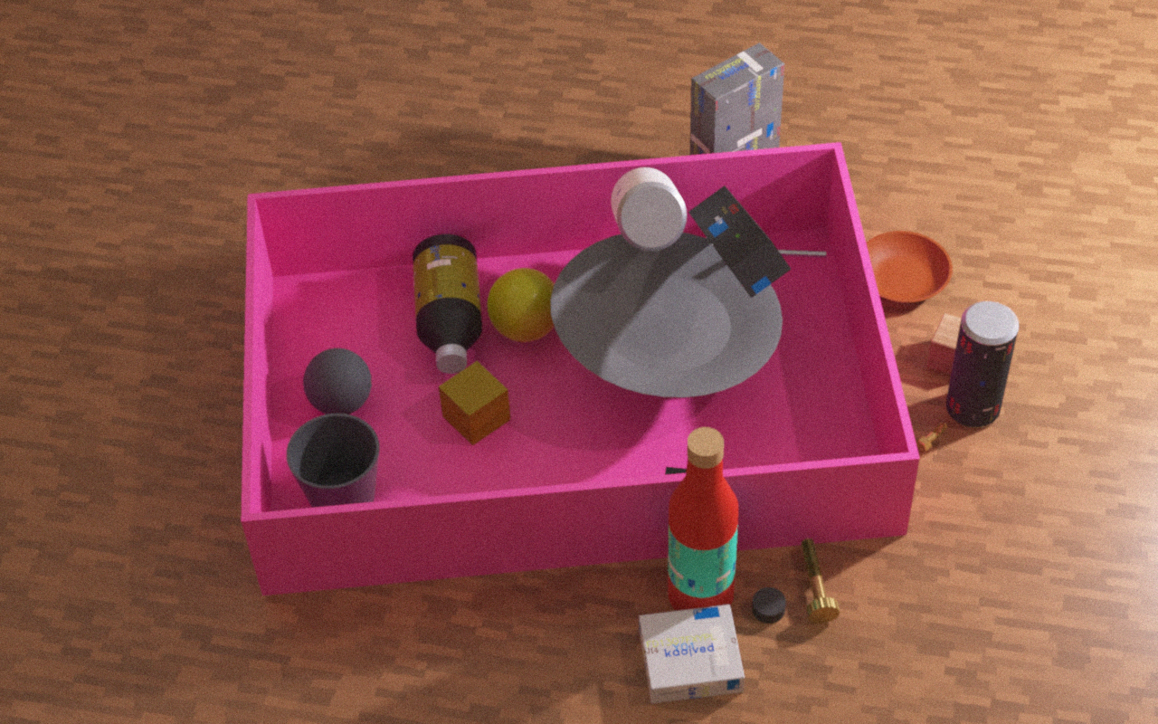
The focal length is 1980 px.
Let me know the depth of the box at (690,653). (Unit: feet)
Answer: 5.7 feet
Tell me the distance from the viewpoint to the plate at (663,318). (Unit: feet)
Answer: 6.3 feet
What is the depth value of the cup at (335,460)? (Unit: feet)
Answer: 6.2 feet
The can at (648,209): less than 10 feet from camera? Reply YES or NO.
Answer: YES
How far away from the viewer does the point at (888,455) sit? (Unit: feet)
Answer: 5.8 feet
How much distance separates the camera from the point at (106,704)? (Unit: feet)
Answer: 5.8 feet
